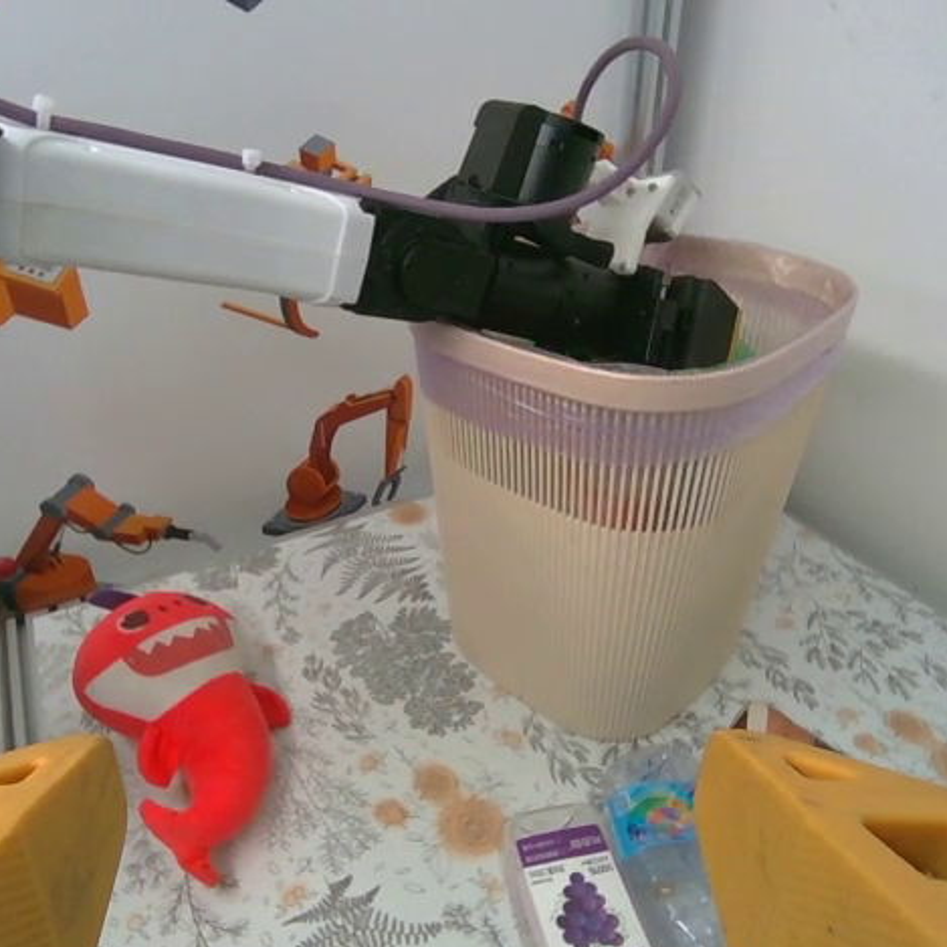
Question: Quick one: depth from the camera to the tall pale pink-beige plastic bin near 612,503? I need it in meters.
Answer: 0.455

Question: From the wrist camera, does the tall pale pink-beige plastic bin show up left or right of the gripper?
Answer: right

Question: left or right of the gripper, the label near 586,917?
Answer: right

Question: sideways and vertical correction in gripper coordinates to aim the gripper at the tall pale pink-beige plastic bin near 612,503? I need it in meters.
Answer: right 0.118, then down 0.140

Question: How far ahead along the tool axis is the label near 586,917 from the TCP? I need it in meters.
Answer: 0.213

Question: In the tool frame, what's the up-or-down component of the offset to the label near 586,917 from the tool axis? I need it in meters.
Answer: down 0.331

